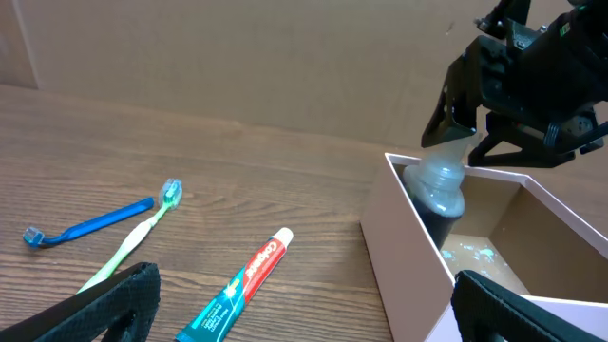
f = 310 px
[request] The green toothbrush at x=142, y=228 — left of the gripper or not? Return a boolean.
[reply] true
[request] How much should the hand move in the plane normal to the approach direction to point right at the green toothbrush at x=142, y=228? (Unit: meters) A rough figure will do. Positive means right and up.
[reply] -0.17, -0.12
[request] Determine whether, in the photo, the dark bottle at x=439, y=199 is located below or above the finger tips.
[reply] above
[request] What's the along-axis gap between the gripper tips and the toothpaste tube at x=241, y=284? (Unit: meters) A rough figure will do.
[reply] 0.13
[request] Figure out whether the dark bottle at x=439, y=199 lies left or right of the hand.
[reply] right
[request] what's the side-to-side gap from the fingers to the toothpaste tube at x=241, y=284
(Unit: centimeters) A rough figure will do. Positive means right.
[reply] -6
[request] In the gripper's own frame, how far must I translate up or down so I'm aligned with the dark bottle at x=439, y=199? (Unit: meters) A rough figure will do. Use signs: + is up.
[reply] -0.07
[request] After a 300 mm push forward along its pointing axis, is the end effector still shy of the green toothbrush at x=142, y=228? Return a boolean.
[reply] false
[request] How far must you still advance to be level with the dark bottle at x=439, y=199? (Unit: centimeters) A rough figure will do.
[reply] 17
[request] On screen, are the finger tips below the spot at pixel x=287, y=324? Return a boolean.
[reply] false
